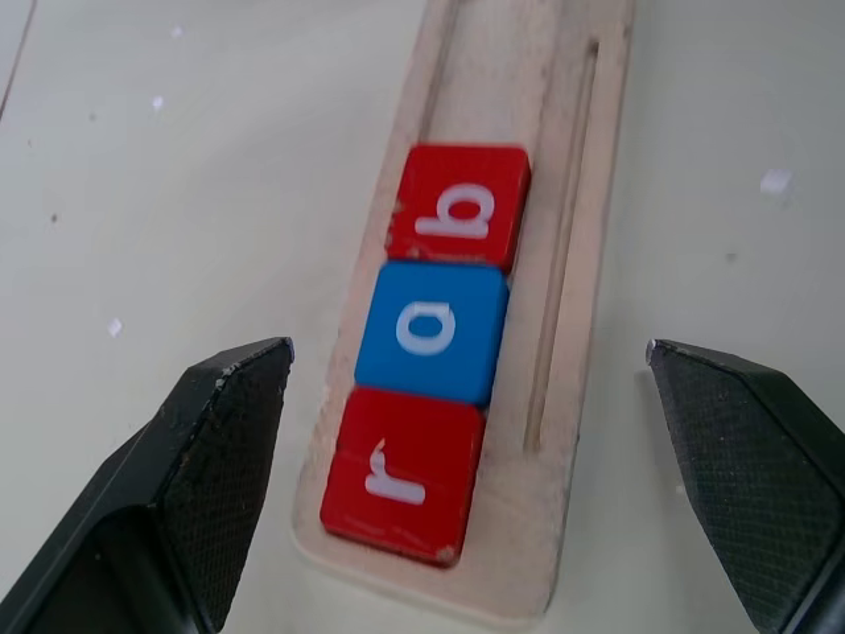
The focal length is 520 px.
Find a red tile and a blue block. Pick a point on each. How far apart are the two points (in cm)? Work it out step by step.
Red tile: at (462, 192), depth ≈ 12.4 cm
Blue block: at (432, 333), depth ≈ 11.5 cm
Offset across the image ≈ 3.4 cm
Depth offset = 12.4 − 11.5 = 0.9 cm
Total distance = √(offset across the image² + depth offset²) = √(3.4² + 0.9²) = 3.5 cm
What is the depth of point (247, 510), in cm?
7.8
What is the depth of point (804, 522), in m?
0.061
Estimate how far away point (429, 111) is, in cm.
14.8
